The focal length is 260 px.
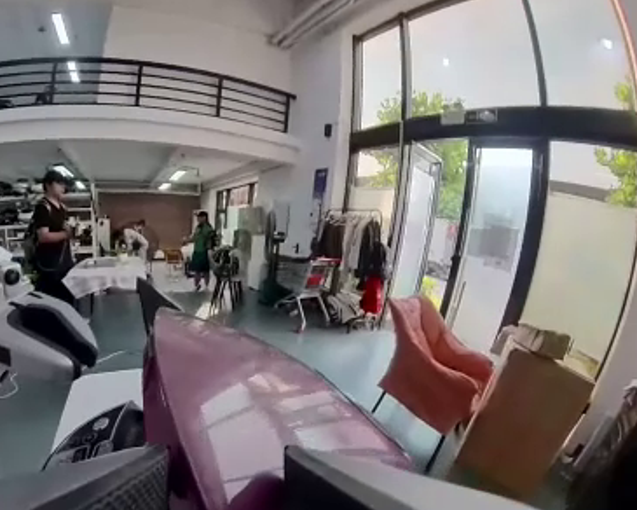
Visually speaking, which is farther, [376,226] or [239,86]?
[239,86]

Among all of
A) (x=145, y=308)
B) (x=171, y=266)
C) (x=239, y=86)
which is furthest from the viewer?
(x=171, y=266)

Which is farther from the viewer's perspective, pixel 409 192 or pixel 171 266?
pixel 171 266

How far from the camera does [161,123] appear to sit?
3.398m

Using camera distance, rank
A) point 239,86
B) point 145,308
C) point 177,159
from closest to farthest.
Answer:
point 145,308, point 239,86, point 177,159

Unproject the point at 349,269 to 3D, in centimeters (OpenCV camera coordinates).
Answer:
(39.6, 18.1, 348.3)

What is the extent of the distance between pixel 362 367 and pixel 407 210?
6.792ft

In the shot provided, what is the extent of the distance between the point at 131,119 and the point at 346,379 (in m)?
4.311

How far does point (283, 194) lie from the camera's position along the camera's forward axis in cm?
512.0

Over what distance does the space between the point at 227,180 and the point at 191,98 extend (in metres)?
2.474

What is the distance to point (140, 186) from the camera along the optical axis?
5472 mm

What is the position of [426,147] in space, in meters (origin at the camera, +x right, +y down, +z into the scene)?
(1.434, -1.402, 3.587)

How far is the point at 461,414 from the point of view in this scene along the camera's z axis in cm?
134.9

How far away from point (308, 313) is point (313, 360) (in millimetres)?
1379

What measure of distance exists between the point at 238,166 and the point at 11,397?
231.31 inches

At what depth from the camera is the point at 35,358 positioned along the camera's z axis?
11.7cm

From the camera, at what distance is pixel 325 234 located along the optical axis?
13.172 ft

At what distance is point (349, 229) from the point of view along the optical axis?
3.744 m

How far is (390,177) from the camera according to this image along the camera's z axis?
12.418ft

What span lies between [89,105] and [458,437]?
5.498 meters

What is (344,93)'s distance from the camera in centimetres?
409.9

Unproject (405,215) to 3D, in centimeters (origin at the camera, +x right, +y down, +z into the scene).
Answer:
(112.1, -51.5, 361.5)

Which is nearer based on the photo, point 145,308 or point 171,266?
point 145,308
